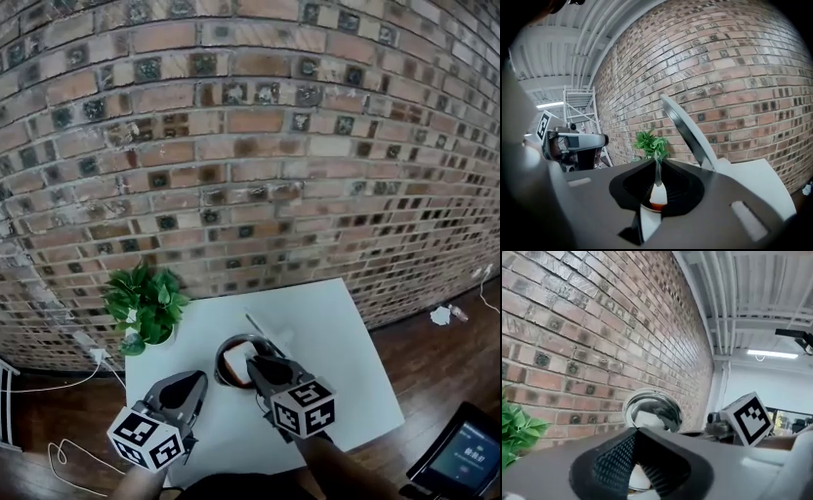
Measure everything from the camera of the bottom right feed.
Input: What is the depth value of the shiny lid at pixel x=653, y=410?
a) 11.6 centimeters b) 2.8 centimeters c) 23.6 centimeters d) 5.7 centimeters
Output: c)
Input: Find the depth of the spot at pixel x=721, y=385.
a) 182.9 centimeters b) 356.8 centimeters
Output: b)
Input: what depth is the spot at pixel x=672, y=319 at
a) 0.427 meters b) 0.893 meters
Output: b)
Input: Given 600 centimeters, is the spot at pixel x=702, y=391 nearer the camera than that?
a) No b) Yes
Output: b)
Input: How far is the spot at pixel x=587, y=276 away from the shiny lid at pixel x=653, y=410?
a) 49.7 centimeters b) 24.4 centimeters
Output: a)
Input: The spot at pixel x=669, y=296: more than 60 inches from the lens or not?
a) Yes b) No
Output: b)
